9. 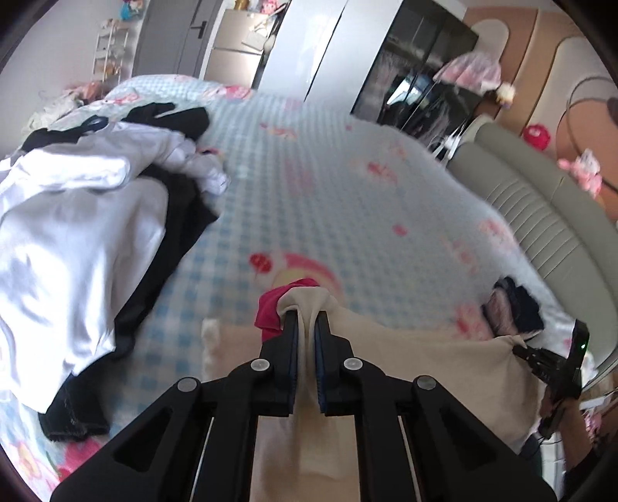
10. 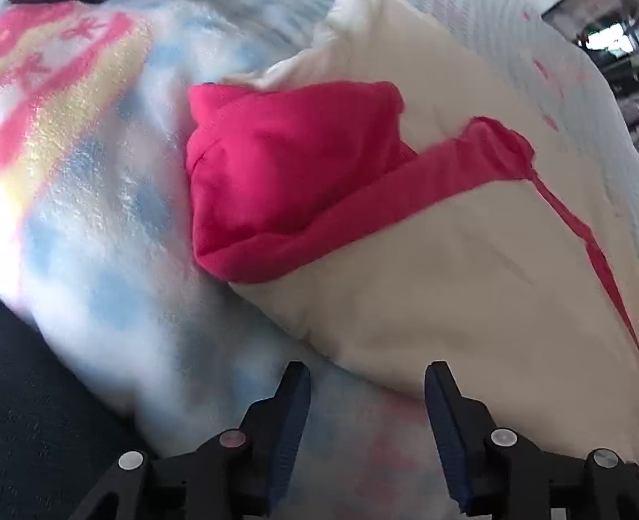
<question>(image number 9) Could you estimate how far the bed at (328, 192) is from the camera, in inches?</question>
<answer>20.2 in</answer>
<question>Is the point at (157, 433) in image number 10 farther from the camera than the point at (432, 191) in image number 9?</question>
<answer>no</answer>
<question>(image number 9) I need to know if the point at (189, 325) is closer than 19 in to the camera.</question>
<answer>yes</answer>
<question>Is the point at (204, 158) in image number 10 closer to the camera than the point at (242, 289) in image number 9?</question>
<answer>yes</answer>
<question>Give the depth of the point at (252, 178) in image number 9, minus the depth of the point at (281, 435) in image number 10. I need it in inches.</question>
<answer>15.0 in</answer>
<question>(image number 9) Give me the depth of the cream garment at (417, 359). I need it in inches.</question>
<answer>8.3 in</answer>
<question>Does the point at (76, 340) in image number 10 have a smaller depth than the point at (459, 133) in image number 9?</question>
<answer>yes</answer>
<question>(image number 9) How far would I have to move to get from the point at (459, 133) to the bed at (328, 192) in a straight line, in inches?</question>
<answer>57.3 in</answer>
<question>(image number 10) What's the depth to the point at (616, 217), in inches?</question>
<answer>18.7 in</answer>
